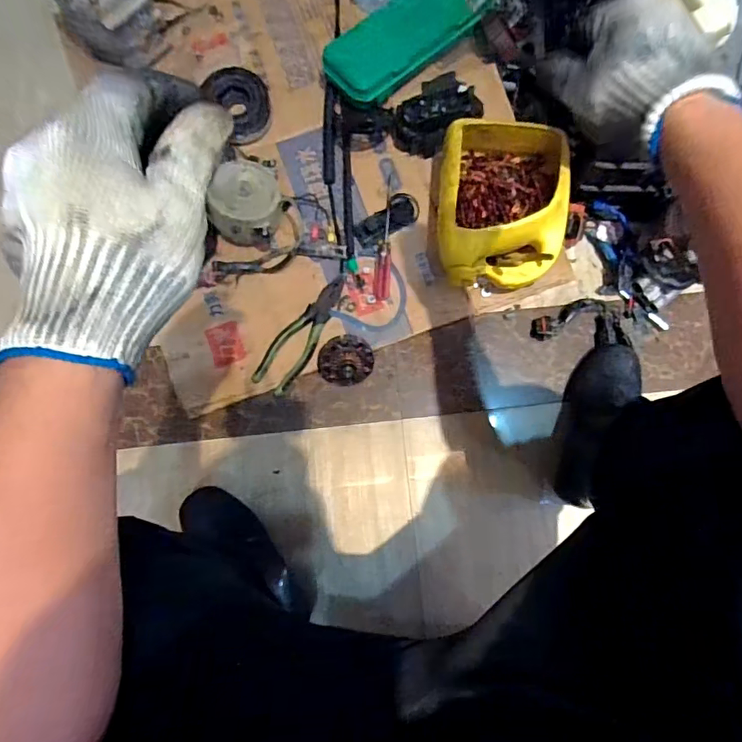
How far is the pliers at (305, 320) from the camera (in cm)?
76.1
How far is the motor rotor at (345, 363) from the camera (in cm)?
75.0
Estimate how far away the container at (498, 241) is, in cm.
75.4
